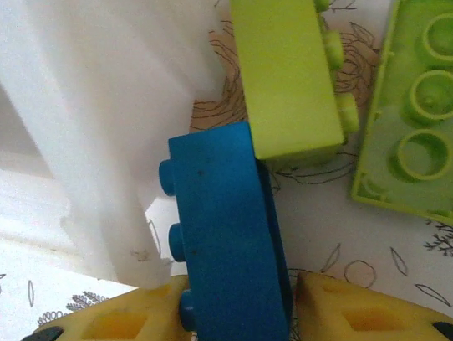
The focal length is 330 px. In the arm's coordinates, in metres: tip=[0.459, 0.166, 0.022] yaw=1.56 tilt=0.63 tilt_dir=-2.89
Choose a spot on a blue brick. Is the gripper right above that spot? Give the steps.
Blue brick: pixel (237, 302)
Going straight down, the gripper lands at: (245, 290)
Offset right in the picture ≈ 0.003 m
Offset up in the picture ≈ 0.003 m
Picture right, in the arm's axes = (cos(yaw), sin(yaw)) = (cos(1.56), sin(1.56)) = (0.011, 1.000)
Picture up, in the arm's axes = (-sin(yaw), cos(yaw)) = (-1.000, 0.011)
Move = offset right × picture right + offset up × picture up = 0.003 × (0.011, 1.000) + 0.003 × (-1.000, 0.011) = (-0.003, 0.003) m
Target = tip + move = (0.459, 0.166) + (-0.003, 0.003) = (0.456, 0.169) m
Length of the move = √((-0.003)² + 0.003²) = 0.004 m
Lined up (within 0.02 m)? 0.004 < 0.02, so yes
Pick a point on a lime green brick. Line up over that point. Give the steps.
Lime green brick: pixel (301, 124)
Going straight down, the gripper lands at: (245, 290)
Offset right in the picture ≈ 0.018 m
Offset up in the picture ≈ 0.040 m
Picture right, in the arm's axes = (cos(yaw), sin(yaw)) = (cos(1.56), sin(1.56)) = (0.011, 1.000)
Picture up, in the arm's axes = (-sin(yaw), cos(yaw)) = (-1.000, 0.011)
Move = offset right × picture right + offset up × picture up = 0.018 × (0.011, 1.000) + 0.040 × (-1.000, 0.011) = (-0.040, 0.018) m
Target = tip + move = (0.459, 0.166) + (-0.040, 0.018) = (0.419, 0.184) m
Length of the move = √((-0.040)² + 0.018²) = 0.044 m
Lined up to begin with (within 0.02 m)? 0.044 ≥ 0.02, so no
